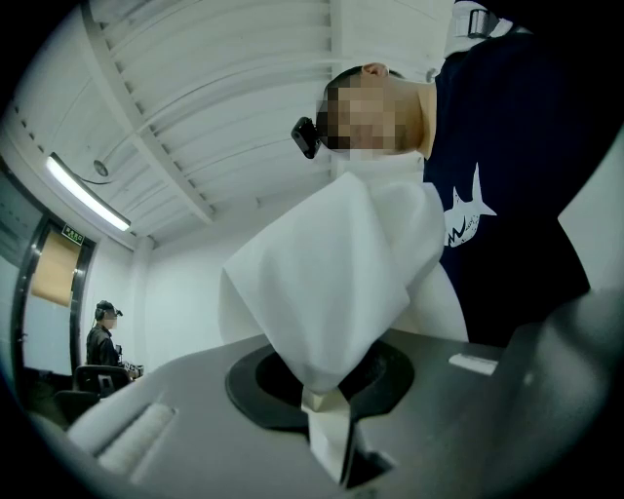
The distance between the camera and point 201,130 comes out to 1.0 m.
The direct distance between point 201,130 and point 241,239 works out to 1.2 m.
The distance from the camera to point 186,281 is 1.4 m.
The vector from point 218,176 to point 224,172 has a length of 0.1 m.
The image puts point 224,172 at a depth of 1.4 m.
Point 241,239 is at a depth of 1.6 m.
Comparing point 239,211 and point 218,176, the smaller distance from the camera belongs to point 218,176.
